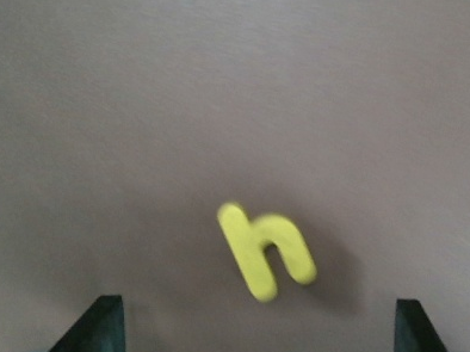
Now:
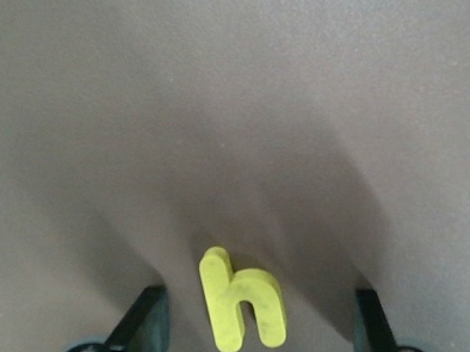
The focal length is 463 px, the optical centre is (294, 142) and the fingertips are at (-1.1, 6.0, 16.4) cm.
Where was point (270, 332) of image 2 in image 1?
[299, 267]
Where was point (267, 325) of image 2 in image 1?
[295, 261]
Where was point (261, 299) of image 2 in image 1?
[285, 238]
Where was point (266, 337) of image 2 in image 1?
[297, 275]
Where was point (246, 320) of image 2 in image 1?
[274, 264]
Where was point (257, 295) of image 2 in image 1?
[280, 235]
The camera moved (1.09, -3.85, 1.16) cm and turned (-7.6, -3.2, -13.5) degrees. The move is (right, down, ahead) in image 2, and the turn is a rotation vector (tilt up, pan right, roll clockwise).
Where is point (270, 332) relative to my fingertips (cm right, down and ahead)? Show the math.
In image 1: (299, 267)
Lens distortion: small
Corrected for the turn = (299, 267) rotated by (7.6, 3.2, 13.5) degrees = (303, 204)
Disparity in y = 204 − 332 = -128 px
Pixels from centre = 204 − 142 = 62 px
Depth = (focal length × move down − pixels from centre × move ahead) ÷ disparity = (463 × (-3.85) − 62 × 1.16) ÷ (-128) = (-1782.55 − 71.92) ÷ (-128) = -1854.47 ÷ (-128) = 14.5 cm
Right of the camera = (x − centre x) × depth ÷ focal length = (270 − 294) × 14.5 ÷ 463 = -0.8 cm
Down from the camera = (y − centre y) × depth ÷ focal length = (332 − 142) × 14.5 ÷ 463 = 6.0 cm
Offset = (right, down, depth) − fingertips = (-0.8, 6.0, 14.5) − (-1.1, 6.0, 16.4) = (0.3, 0.0, -1.9) cm
Between the fingers? yes
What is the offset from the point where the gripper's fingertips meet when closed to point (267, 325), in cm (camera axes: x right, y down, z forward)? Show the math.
In image 1: (295, 261)
Lens distortion: small
Corrected for the turn = (295, 261) rotated by (7.6, 3.2, 13.5) degrees = (300, 198)
Disparity in y = 198 − 325 = -127 px
Pixels from centre = 198 − 142 = 56 px
Depth = (focal length × move down − pixels from centre × move ahead) ÷ disparity = (463 × (-3.85) − 56 × 1.16) ÷ (-127) = (-1782.55 − 64.96) ÷ (-127) = -1847.51 ÷ (-127) = 14.5 cm
Right of the camera = (x − centre x) × depth ÷ focal length = (267 − 294) × 14.5 ÷ 463 = -0.8 cm
Down from the camera = (y − centre y) × depth ÷ focal length = (325 − 142) × 14.5 ÷ 463 = 5.7 cm
Offset = (right, down, depth) − fingertips = (-0.8, 5.7, 14.5) − (-1.1, 6.0, 16.4) = (0.3, -0.3, -1.9) cm
Between the fingers? yes
